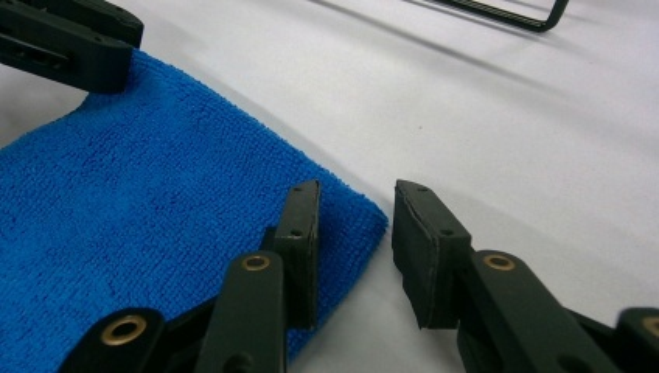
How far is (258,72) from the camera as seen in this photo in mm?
162

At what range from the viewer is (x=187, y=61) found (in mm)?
177

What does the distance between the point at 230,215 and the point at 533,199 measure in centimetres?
9.7

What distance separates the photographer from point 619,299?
9.2 cm

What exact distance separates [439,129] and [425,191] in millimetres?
50

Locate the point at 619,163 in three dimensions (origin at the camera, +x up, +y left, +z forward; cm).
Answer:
(0.7, -9.4, 10.9)

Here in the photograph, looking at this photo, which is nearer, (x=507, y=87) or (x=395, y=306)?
(x=395, y=306)

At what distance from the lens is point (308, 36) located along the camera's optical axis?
0.17 meters

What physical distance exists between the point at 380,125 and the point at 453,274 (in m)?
0.08

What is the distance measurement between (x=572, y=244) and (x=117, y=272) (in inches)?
5.41

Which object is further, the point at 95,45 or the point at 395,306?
the point at 95,45

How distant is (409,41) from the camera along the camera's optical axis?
0.15 m

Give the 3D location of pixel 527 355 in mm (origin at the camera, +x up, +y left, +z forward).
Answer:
(-23, -28, 46)

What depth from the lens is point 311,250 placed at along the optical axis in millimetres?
71

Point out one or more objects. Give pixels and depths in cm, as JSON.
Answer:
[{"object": "cloth", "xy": [157, 226], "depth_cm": 10.9}]

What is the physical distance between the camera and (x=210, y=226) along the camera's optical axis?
10.5 cm

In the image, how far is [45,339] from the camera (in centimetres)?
9.2

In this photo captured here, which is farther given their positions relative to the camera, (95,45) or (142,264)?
(95,45)
